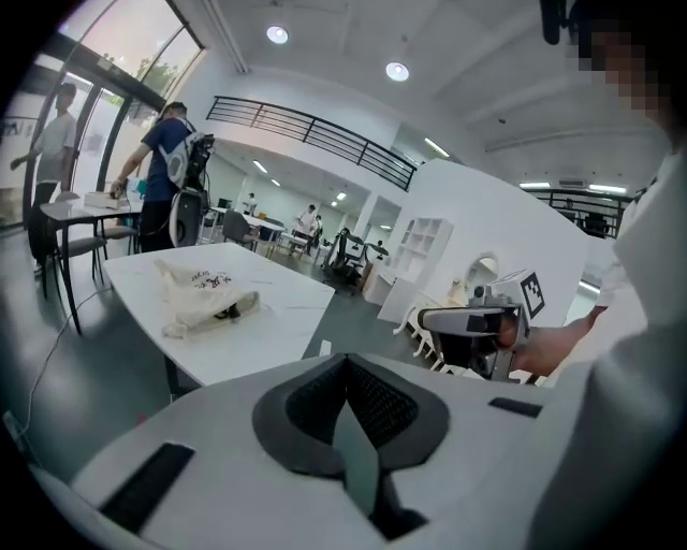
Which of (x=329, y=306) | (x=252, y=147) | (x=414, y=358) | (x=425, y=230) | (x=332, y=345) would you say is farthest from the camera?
(x=252, y=147)

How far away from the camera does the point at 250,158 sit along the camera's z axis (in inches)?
160.45

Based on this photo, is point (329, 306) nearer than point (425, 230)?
Yes

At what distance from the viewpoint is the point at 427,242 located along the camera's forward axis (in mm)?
2599

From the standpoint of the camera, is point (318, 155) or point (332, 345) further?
point (318, 155)

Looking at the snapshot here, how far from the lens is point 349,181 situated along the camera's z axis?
3881 mm

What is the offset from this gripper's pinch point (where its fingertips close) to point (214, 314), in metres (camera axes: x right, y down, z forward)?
(-0.303, 0.038, 0.192)

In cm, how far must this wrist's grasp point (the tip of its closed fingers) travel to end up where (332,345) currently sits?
159.4

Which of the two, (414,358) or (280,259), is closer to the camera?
(414,358)

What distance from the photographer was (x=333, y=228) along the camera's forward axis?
614.4 cm

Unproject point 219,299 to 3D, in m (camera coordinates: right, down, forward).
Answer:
(-0.304, 0.062, 0.334)

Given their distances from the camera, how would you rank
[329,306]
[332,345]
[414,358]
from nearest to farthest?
[332,345], [414,358], [329,306]

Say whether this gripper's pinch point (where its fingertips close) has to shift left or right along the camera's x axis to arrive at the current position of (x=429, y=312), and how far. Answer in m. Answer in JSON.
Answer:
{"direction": "right", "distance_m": 0.094}

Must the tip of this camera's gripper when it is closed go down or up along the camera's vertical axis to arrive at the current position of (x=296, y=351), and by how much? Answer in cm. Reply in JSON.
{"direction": "down", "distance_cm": 14.0}

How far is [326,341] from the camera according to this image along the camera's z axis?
1581 mm

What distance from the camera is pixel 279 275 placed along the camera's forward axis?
748 mm

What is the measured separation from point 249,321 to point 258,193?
6.727 meters

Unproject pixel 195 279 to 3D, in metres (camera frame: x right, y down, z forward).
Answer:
(-0.401, 0.016, 0.346)

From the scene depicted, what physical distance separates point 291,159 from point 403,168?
3.045 m

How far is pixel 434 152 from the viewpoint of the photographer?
4.481m

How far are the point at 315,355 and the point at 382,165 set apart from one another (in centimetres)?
474.5

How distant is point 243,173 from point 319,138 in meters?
4.017

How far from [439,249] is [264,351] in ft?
9.104

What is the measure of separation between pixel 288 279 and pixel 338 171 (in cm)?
403.0

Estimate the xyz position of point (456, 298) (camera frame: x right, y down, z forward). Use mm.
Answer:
(1486, 324, 1902)

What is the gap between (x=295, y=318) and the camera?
499 millimetres

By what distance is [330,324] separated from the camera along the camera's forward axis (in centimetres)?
188.9
